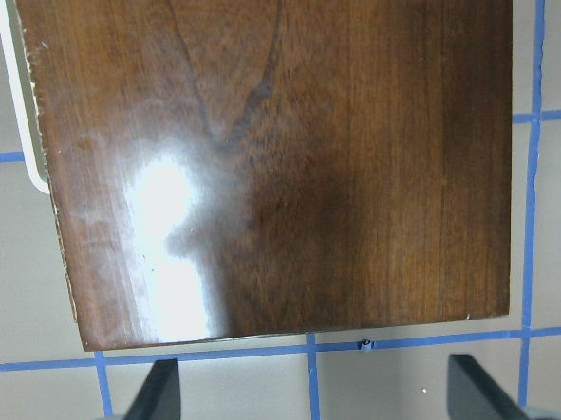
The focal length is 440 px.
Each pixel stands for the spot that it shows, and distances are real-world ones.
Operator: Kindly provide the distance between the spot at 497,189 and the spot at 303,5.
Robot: 14.6 cm
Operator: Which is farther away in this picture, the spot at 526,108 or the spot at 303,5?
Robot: the spot at 526,108
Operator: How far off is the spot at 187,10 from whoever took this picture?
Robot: 22.7 cm
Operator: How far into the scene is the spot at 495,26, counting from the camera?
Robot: 22.9 cm
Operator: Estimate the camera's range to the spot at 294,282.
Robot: 25.8 cm
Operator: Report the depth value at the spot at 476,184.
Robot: 24.6 cm
